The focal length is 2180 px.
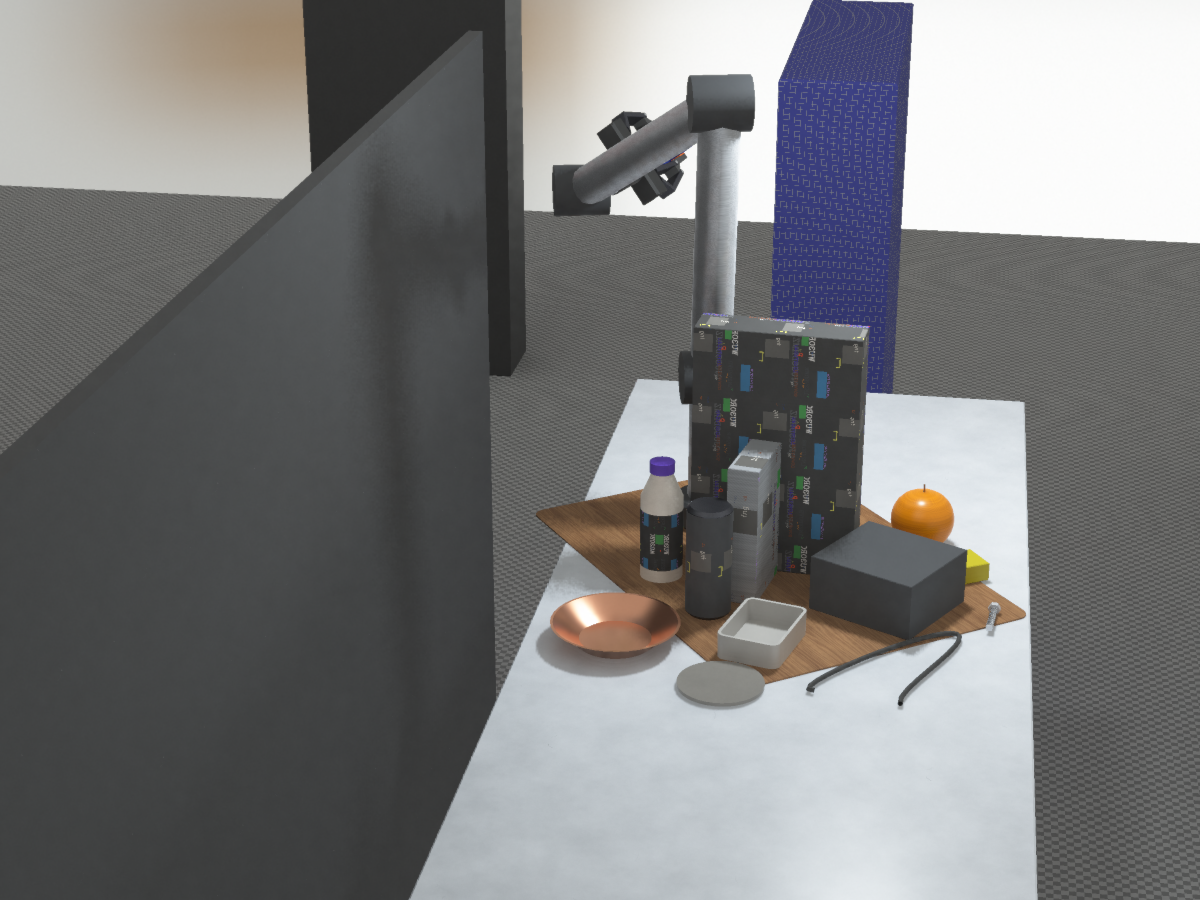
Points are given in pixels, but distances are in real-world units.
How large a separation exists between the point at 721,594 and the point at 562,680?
229mm

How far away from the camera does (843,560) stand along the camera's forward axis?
2.478m

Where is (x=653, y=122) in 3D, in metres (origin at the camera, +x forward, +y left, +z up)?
(2.599, -0.064, 0.390)

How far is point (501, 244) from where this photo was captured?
5.596m

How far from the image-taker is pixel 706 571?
8.068ft

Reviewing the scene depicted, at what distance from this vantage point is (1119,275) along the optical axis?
6.531 m

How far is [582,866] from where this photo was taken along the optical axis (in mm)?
2027

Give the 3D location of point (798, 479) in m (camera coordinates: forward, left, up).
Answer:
(2.554, -0.232, -0.035)

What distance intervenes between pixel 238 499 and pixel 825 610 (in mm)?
726

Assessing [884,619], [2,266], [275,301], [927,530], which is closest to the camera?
[275,301]

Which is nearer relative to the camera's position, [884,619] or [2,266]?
[884,619]

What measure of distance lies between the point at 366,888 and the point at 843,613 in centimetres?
71.9

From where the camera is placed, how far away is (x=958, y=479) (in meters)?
2.868

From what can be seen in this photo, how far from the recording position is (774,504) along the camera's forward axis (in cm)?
254.6

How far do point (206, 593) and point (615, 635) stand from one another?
21.84 inches

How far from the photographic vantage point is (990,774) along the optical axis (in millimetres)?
2179

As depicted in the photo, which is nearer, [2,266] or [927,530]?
[927,530]
